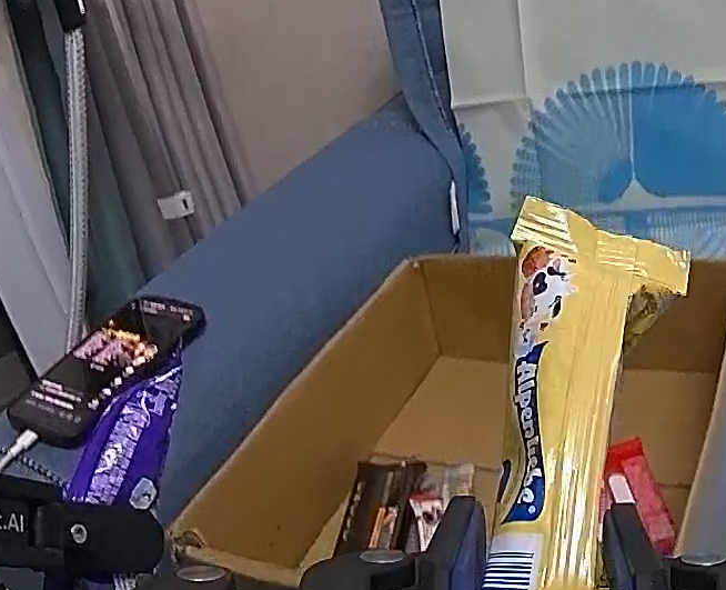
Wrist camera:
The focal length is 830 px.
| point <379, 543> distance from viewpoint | 50.9 centimetres |
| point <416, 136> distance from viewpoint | 92.3 centimetres |
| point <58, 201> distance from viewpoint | 115.0 centimetres |
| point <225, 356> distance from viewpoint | 59.6 centimetres |
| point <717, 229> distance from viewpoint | 80.3 centimetres |
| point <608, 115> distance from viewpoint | 82.7 centimetres |
